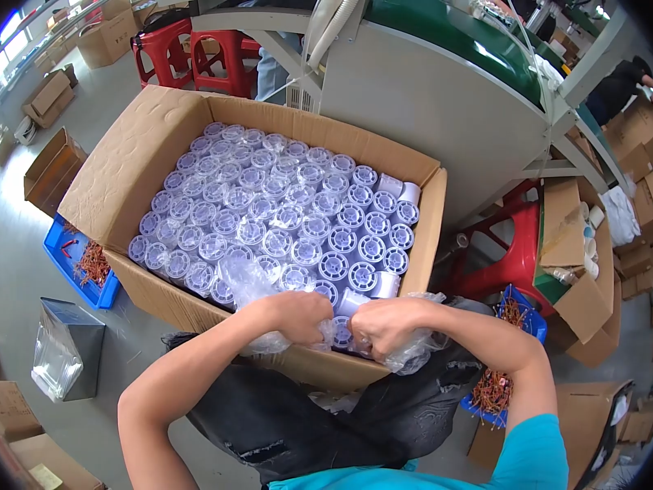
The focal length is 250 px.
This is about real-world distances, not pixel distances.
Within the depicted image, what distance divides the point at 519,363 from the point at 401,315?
0.216 meters

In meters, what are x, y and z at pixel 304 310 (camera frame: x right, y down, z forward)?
(-0.027, 0.082, 0.308)

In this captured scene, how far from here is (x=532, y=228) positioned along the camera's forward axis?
50.3 centimetres

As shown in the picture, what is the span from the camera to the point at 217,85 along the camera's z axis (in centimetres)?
91.0

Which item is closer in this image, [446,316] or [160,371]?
[160,371]

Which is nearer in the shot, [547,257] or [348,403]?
[547,257]

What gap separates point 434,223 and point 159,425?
53.1 centimetres

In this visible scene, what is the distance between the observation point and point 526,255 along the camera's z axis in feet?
1.638

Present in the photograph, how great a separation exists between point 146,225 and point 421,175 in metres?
0.616

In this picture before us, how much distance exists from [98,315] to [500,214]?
157.7 cm

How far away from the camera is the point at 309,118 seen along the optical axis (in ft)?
1.591

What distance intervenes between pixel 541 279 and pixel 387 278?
0.378m

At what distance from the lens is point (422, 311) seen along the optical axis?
29.7cm

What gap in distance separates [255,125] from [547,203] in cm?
75.7

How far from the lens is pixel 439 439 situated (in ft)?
1.088

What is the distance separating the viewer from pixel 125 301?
0.704m

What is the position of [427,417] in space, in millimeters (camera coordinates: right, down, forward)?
(177, 299, 335)

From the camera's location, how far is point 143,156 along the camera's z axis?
38.9 cm

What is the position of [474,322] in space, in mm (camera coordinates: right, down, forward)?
(202, 104, 287)

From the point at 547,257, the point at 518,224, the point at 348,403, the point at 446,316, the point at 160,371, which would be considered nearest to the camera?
the point at 160,371

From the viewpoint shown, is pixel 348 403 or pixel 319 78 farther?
pixel 348 403

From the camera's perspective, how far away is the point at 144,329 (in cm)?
67.7

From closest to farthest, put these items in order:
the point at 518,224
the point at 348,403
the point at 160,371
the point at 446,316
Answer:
the point at 160,371, the point at 446,316, the point at 348,403, the point at 518,224
